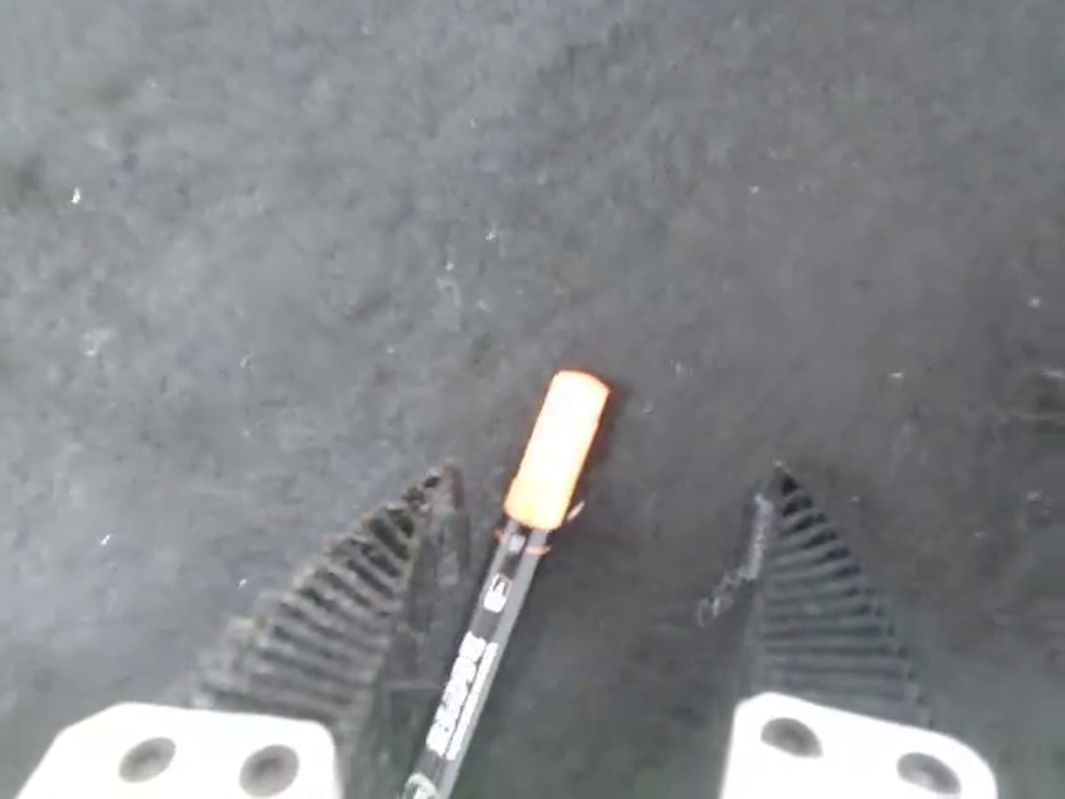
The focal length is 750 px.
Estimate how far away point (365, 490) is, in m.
0.144
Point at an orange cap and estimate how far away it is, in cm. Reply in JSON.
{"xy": [558, 445], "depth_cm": 13.4}
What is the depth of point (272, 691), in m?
0.085
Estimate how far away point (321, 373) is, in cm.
14.0
